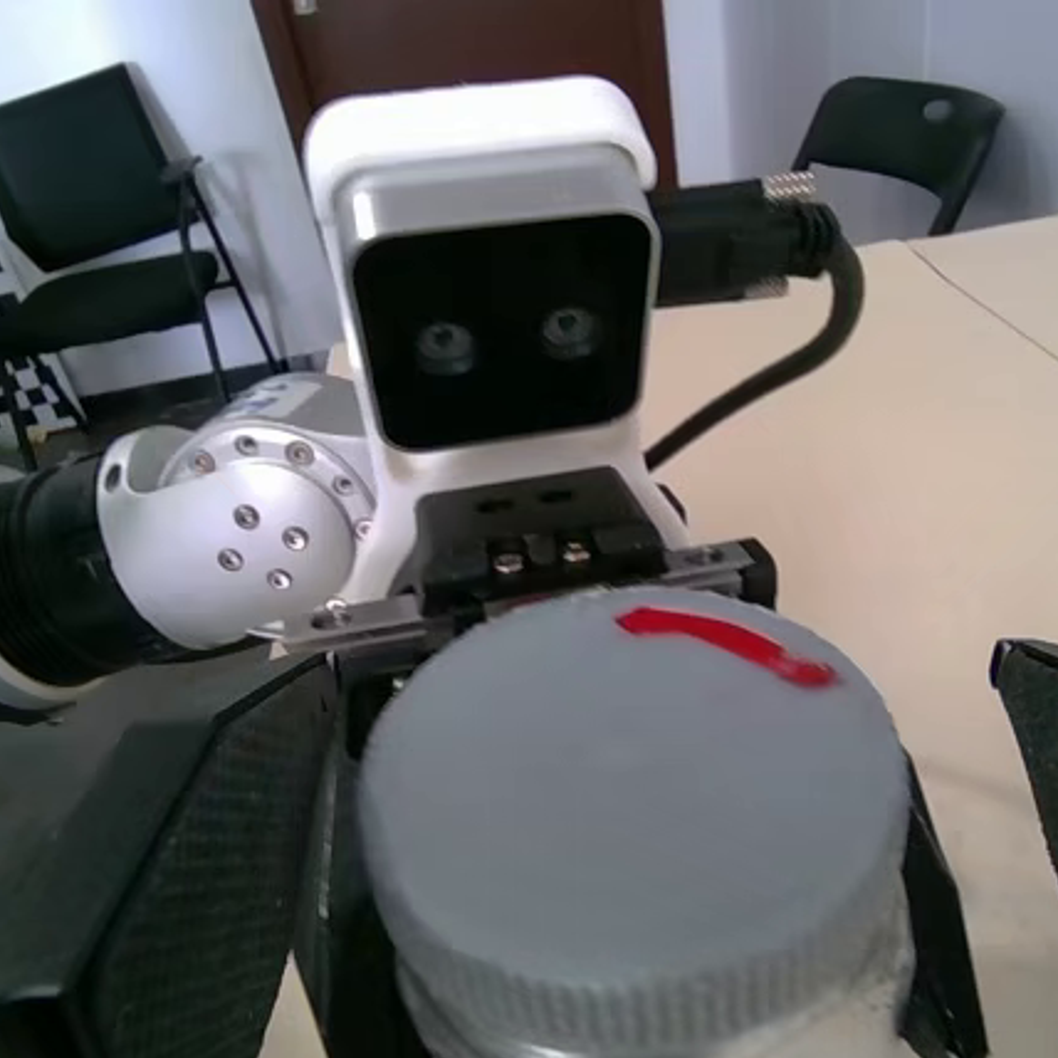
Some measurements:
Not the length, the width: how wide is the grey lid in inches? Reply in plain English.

The grey lid is approximately 1.7 in in width.

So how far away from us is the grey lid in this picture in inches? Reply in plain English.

The photo places the grey lid at a depth of 2.9 in.

